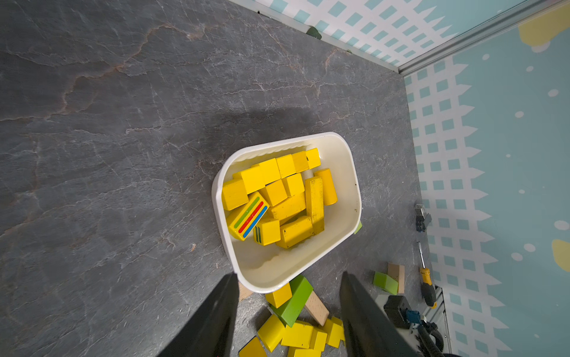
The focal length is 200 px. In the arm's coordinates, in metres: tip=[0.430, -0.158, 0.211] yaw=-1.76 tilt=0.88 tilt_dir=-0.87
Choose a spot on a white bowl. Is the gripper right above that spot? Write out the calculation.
White bowl: at (266, 267)
Going straight down, the gripper lands at: (193, 240)
Gap right in the picture ≈ 0.092 m
Gap up in the picture ≈ -0.038 m
Picture right, in the arm's axes = (cos(yaw), sin(yaw)) = (cos(-1.76), sin(-1.76)) = (-0.188, -0.982)
Picture up, in the arm's axes = (-sin(yaw), cos(yaw)) = (0.982, -0.188)
Move = gap right × picture right + gap up × picture up = 0.092 × (-0.188, -0.982) + (-0.038) × (0.982, -0.188) = (-0.055, -0.083) m
New position = tip + move = (0.430, -0.158) + (-0.055, -0.083) = (0.375, -0.241) m
Length of the move = √((-0.055)² + (-0.083)²) = 0.100 m
Lined up (within 0.02 m)? 0.100 ≥ 0.02, so no
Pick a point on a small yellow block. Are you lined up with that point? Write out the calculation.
Small yellow block: at (234, 195)
Going straight down, the gripper lands at: (193, 240)
Gap right in the picture ≈ 0.038 m
Gap up in the picture ≈ 0.052 m
Picture right, in the arm's axes = (cos(yaw), sin(yaw)) = (cos(-1.76), sin(-1.76)) = (-0.188, -0.982)
Picture up, in the arm's axes = (-sin(yaw), cos(yaw)) = (0.982, -0.188)
Move = gap right × picture right + gap up × picture up = 0.038 × (-0.188, -0.982) + 0.052 × (0.982, -0.188) = (0.044, -0.047) m
New position = tip + move = (0.430, -0.158) + (0.044, -0.047) = (0.474, -0.205) m
Length of the move = √(0.044² + (-0.047)²) = 0.064 m
Lined up (within 0.02 m)? 0.064 ≥ 0.02, so no
